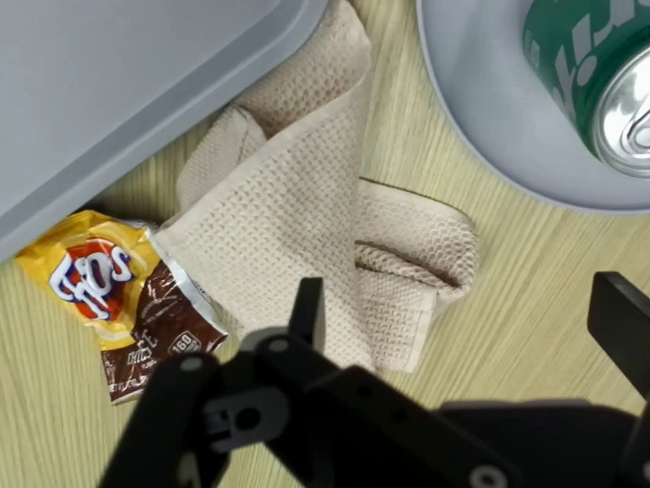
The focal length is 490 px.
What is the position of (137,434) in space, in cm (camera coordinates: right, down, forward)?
(-3.2, 3.3, 8.8)

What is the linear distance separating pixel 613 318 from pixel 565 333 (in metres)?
0.25

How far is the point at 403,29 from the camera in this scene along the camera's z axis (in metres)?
0.25

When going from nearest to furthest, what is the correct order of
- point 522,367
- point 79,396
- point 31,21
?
point 31,21
point 522,367
point 79,396

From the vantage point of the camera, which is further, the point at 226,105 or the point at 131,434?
the point at 226,105

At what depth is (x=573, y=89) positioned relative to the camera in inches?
6.85

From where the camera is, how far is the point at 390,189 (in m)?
0.30

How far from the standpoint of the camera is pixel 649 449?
0.228 ft

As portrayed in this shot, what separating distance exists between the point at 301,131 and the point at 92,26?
0.388 ft

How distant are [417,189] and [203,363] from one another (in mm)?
217

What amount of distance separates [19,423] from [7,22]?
345mm

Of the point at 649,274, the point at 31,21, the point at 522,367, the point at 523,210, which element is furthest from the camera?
the point at 522,367

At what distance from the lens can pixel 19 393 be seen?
0.43 m

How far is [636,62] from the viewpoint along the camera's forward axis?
149mm

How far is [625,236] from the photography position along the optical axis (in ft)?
1.03

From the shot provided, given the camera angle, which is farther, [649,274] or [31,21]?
[649,274]

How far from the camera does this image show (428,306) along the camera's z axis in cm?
30.0

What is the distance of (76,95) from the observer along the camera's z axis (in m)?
0.27

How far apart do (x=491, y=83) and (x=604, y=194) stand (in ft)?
0.33

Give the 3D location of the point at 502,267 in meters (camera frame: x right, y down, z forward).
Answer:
(0.122, 0.016, 0.331)

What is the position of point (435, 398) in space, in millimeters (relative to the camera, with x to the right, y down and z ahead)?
(93, 131, 414)

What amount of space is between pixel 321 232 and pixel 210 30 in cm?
11.5
